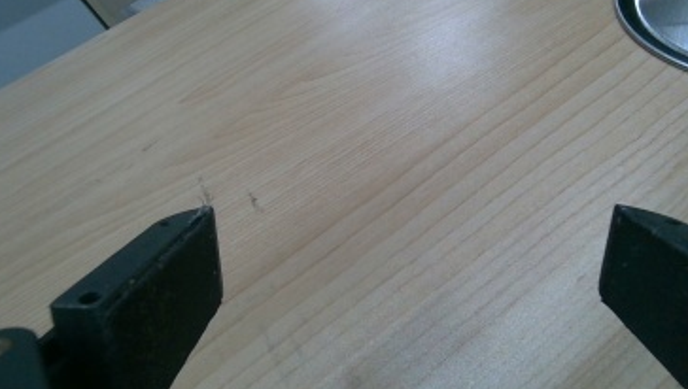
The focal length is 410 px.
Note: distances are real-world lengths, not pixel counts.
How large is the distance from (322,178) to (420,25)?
124mm

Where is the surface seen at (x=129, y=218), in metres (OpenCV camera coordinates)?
(-0.117, 0.013, 0.229)

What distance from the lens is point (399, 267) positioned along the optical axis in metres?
0.163

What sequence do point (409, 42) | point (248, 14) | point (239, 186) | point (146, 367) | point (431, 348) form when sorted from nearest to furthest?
point (146, 367), point (431, 348), point (239, 186), point (409, 42), point (248, 14)

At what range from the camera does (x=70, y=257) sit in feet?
0.734

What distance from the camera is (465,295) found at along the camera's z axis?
148mm

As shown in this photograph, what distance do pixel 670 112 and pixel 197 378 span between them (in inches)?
8.71

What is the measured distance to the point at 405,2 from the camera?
0.273 metres

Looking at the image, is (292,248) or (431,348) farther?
(292,248)

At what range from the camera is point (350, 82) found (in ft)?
0.794

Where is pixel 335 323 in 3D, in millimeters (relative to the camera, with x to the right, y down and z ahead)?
(-3, 50, 157)

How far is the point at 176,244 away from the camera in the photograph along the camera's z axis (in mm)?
79

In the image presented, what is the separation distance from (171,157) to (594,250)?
0.737 feet

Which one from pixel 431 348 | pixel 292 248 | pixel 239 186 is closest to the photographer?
pixel 431 348

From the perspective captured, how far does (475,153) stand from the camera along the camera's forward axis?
184mm

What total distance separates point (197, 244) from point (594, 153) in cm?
15.8

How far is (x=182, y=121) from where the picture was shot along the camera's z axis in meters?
0.268

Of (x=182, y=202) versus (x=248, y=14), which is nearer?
(x=182, y=202)

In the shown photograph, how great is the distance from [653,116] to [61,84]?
1.360ft

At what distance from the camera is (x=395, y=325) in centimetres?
14.9

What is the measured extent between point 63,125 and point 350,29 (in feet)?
0.726

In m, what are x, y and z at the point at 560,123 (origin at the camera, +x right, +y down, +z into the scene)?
(0.097, -0.032, 0.179)

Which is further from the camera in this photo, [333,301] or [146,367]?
[333,301]
